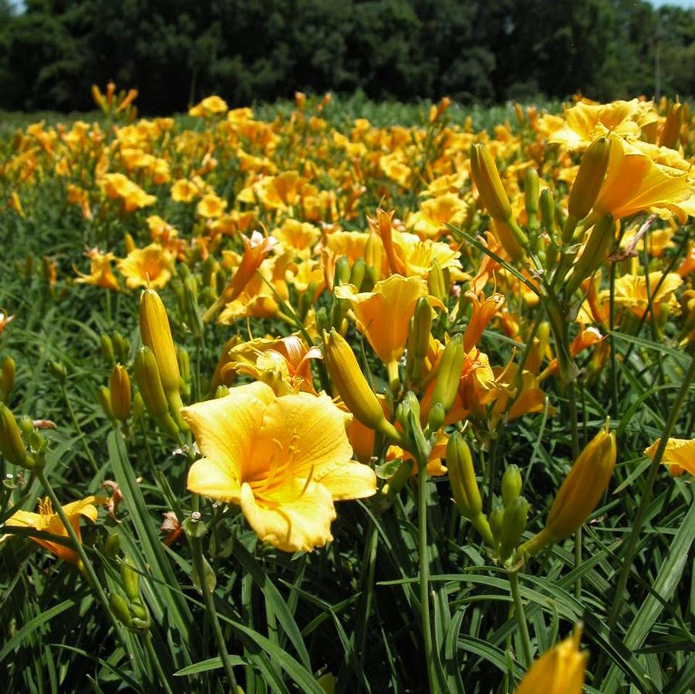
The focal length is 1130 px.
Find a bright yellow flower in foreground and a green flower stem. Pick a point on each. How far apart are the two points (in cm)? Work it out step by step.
Bright yellow flower in foreground: pixel (277, 462), depth ≈ 46.6 cm
Green flower stem: pixel (82, 557), depth ≈ 50.7 cm
Difference in the image plane ≈ 10.2 cm
Depth difference = 50.7 − 46.6 = 4.1 cm
Straight-line distance = √(difference in the image plane² + depth difference²) = √(10.2² + 4.1²) = 11.0 cm
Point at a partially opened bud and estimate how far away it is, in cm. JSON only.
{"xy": [582, 486], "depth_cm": 44.4}
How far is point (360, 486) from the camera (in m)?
0.46
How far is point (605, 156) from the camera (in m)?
0.50
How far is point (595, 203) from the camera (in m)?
0.53
